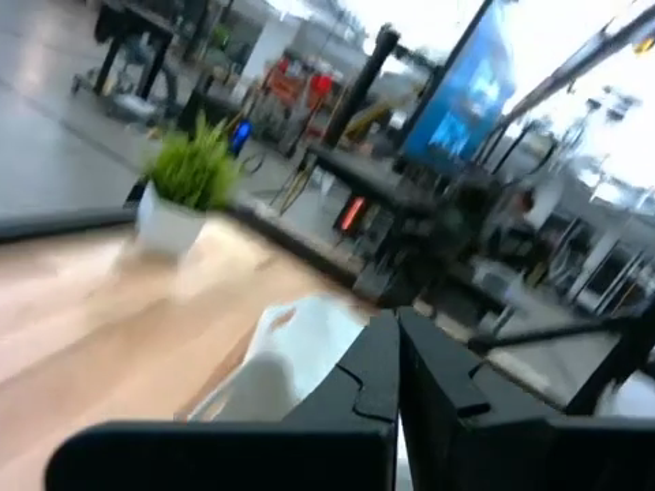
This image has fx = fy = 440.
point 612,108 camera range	3.69 m.
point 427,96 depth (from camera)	1.09 m.
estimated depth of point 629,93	3.62 m.
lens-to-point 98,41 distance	4.41 m.
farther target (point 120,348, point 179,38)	Point 179,38.
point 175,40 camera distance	3.97 m.
